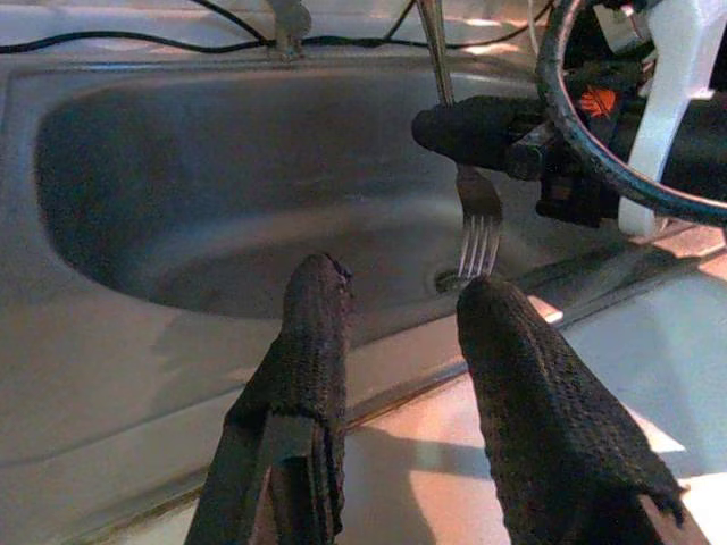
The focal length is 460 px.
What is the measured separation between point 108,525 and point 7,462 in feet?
0.08

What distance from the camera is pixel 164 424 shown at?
3.95 inches

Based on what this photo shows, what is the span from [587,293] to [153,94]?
36.9 cm

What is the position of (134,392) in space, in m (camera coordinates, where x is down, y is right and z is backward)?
(0.027, -0.054, -0.106)

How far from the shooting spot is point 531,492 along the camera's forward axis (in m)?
0.07

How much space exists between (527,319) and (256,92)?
41.3 centimetres

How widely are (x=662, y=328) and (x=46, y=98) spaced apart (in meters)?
0.38

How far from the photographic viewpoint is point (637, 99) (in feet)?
0.51

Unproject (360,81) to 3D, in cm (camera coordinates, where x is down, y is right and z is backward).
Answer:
(-20.3, -0.8, -47.6)

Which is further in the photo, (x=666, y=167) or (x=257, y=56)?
(x=257, y=56)

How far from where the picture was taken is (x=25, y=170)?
21.5cm

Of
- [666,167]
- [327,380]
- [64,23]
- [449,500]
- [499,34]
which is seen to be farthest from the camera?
[499,34]

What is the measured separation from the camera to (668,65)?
141mm

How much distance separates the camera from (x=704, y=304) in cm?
16.1

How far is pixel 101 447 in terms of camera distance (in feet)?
0.31

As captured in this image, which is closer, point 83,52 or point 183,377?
point 183,377

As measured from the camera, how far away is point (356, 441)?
10.7 cm

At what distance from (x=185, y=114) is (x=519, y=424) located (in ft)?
1.36

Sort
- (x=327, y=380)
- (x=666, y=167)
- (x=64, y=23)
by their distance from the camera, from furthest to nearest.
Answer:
(x=64, y=23) > (x=666, y=167) > (x=327, y=380)

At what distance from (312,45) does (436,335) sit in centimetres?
47.1

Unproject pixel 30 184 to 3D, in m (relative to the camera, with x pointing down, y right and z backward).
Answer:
(-0.041, -0.152, -0.204)

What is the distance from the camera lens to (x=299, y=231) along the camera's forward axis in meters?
0.51

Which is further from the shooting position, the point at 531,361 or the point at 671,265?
the point at 671,265
